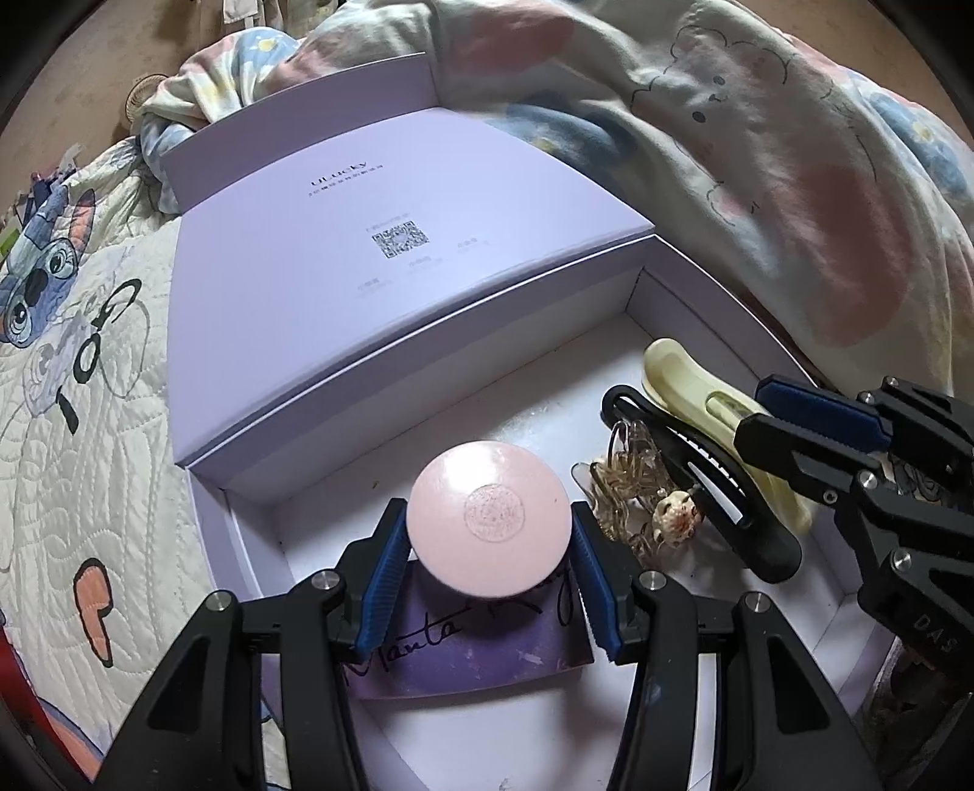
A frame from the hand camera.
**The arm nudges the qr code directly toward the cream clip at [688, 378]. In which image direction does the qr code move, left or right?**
Right.

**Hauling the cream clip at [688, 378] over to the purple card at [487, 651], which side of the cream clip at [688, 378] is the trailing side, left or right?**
Right.

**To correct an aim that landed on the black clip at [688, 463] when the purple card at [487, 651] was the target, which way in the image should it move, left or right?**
Left.

